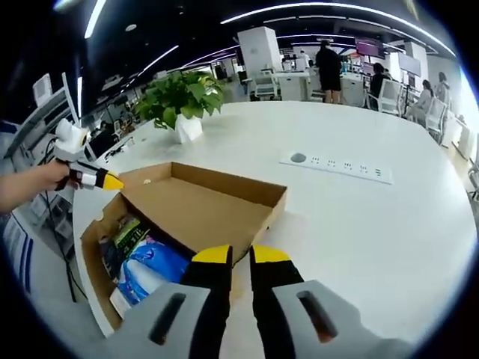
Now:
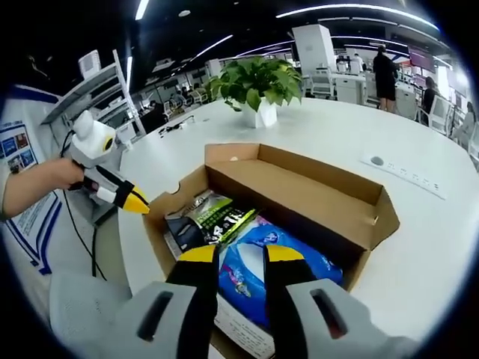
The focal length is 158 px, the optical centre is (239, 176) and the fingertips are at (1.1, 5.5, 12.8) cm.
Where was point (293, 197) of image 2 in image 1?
[185, 212]
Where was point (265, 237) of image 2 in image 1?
[145, 254]
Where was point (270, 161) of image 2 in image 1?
[181, 177]
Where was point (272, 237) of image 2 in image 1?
[149, 253]
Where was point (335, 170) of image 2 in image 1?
[235, 179]
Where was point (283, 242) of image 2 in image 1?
[157, 258]
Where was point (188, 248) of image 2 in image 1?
[110, 266]
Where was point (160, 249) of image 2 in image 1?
[93, 269]
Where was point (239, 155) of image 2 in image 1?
[152, 177]
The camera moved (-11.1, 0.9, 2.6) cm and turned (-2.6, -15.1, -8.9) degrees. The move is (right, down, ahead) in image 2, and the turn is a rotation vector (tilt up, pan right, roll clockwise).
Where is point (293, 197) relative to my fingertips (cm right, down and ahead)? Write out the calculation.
Match in image 1: (185, 212)
Lens distortion: too large to triangulate
Depth by eye ≈ 20.2 cm
Right of the camera ≈ 7.1 cm
Down from the camera ≈ 2.7 cm
From the fingertips = (right, down, depth) - fingertips = (7.1, 2.7, 20.2) - (1.1, 5.5, 12.8) = (6.0, -2.8, 7.4) cm
Would closing now pinch that exact spot? no
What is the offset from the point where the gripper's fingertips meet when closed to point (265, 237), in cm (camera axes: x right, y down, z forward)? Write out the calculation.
Match in image 1: (145, 254)
Lens distortion: too large to triangulate
Depth by eye ≈ 15.6 cm
Right of the camera ≈ 2.7 cm
Down from the camera ≈ 6.4 cm
From the fingertips = (right, down, depth) - fingertips = (2.7, 6.4, 15.6) - (1.1, 5.5, 12.8) = (1.6, 0.9, 2.8) cm
Would closing now pinch that exact spot? no
